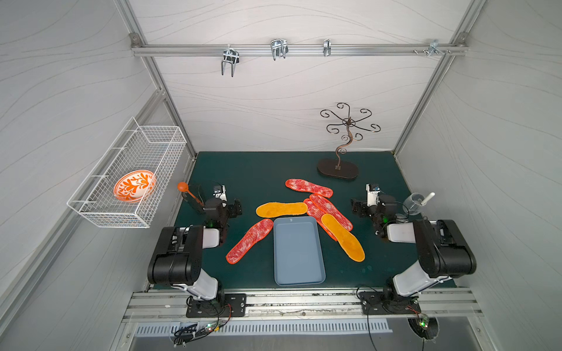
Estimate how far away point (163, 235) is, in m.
0.500
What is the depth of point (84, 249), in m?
0.593
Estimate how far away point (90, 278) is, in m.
0.609
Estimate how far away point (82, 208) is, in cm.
55.7
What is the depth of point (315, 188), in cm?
107.7
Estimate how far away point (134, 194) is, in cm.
66.4
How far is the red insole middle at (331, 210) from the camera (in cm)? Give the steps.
Edge pixels: (309, 194), (353, 226)
Real size ≈ 24.3 cm
Size in the image = √((353 − 309)² + (226 − 194)²) = 54 px
Focal length ≈ 210 px
Distance from the camera = focal length × real size / size in the image = 210 × 24.3 / 54 = 94.5 cm
